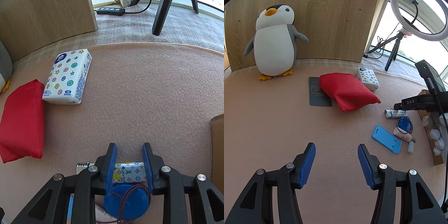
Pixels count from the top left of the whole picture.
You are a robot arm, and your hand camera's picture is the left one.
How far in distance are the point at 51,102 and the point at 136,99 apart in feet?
0.364

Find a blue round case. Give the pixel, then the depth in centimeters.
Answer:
(127, 203), 9.5 centimeters

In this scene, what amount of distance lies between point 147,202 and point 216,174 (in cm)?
8.6

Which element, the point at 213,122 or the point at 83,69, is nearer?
the point at 213,122

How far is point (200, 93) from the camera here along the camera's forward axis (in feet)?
0.397

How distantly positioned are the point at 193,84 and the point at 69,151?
0.182 meters

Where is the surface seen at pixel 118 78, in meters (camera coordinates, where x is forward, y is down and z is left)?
(0.149, -0.043, -0.008)

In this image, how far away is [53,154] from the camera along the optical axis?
0.143m

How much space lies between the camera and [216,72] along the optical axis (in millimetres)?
121

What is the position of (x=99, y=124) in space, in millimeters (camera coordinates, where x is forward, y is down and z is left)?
(139, 15, 15)

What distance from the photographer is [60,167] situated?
136 millimetres

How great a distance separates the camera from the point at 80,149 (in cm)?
13.7

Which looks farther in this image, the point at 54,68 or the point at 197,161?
the point at 54,68

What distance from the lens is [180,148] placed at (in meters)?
0.112

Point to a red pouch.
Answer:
[21,123]

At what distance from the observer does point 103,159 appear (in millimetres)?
90

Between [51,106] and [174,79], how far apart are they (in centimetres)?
17.4

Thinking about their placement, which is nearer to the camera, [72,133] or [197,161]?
[197,161]

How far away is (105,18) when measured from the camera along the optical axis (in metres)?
0.196

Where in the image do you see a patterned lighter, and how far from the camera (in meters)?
(127,172), 0.106 meters
